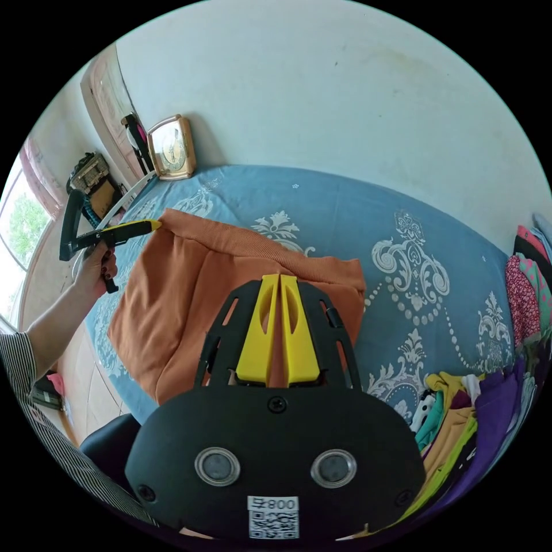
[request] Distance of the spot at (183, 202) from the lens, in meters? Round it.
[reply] 0.47m
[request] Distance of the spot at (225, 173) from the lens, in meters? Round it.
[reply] 0.50m
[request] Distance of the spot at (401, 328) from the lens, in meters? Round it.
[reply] 0.22m
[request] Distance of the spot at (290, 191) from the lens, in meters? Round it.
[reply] 0.40m
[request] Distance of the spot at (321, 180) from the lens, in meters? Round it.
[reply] 0.40m
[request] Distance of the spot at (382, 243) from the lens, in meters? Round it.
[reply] 0.29m
